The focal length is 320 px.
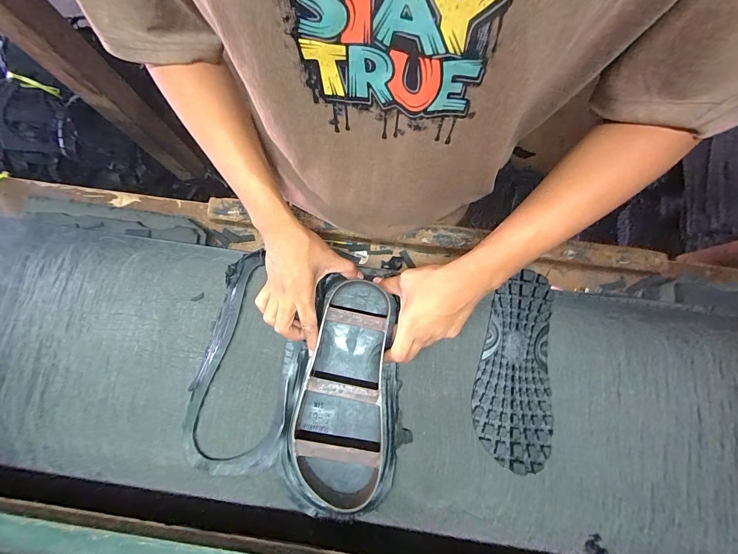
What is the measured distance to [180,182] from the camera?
143.5cm

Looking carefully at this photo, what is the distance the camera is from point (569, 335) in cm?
44.7

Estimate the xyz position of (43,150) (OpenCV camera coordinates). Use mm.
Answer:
(-1092, -425, 1069)

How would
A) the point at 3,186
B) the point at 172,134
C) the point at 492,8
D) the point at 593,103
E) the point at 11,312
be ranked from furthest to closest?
the point at 172,134
the point at 3,186
the point at 11,312
the point at 593,103
the point at 492,8

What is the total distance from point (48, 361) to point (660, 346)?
2.688ft

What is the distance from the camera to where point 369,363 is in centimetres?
43.1

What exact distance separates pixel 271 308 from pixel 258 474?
206mm

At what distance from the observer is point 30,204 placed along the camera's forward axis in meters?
0.509

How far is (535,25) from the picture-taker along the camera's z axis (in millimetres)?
174

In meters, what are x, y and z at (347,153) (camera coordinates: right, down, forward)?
(-0.021, -0.115, 0.301)

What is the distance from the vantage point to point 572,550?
0.390 meters

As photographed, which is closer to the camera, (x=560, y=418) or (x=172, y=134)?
(x=560, y=418)

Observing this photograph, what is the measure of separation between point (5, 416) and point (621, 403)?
31.59 inches

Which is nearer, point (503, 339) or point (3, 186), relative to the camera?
point (503, 339)

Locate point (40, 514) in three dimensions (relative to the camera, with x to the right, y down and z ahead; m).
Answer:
(-0.327, 0.236, 0.319)

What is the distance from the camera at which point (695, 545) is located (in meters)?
0.390

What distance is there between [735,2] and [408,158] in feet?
0.723

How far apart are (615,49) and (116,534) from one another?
60.4 centimetres

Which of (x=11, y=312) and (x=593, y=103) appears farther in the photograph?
(x=11, y=312)

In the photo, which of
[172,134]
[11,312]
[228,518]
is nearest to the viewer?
[228,518]

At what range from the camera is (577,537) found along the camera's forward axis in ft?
1.292

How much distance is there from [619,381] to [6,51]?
1.820 meters

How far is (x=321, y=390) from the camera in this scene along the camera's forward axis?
0.386 m
